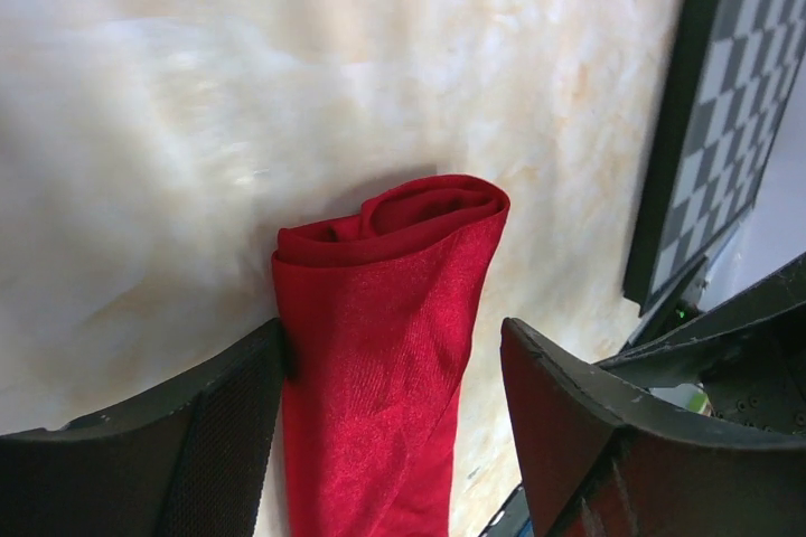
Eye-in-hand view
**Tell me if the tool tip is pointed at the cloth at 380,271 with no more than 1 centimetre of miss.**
no

